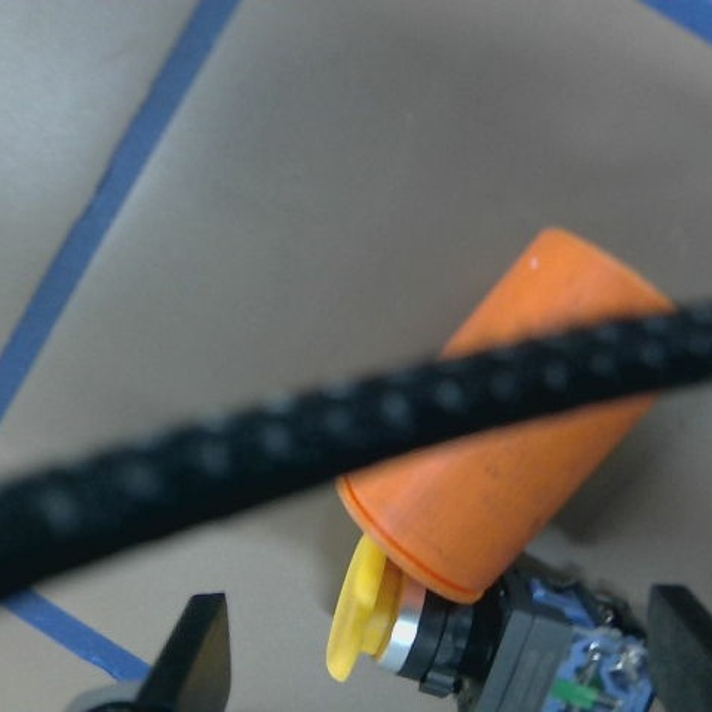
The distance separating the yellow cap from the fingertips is 16 millimeters.
